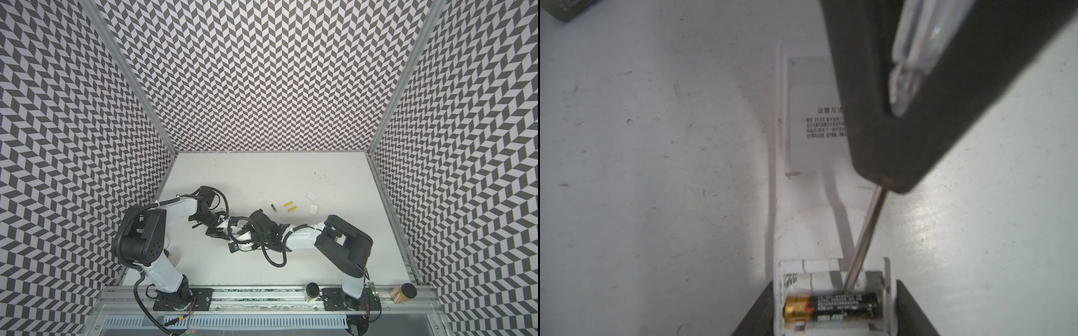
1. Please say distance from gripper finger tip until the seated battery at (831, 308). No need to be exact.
2 centimeters
